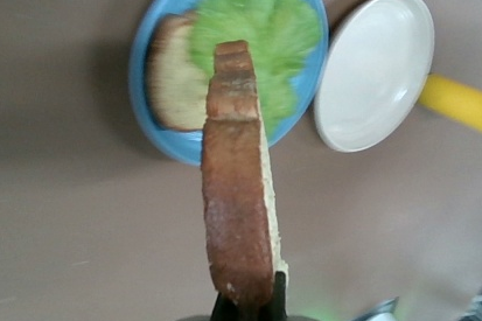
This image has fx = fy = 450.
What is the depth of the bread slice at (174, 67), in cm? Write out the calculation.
Physical span ≈ 10.2 cm
Opposite edges: (167, 15), (184, 130)
Span in the image = √((184 - 167)² + (130 - 15)²) = 116 px
Distance = focal length · physical span / span in the image = 450 · 10.2 / 116 = 39.6 cm
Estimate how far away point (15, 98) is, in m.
0.323
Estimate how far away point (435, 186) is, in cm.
80.1
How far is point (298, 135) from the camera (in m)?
0.525
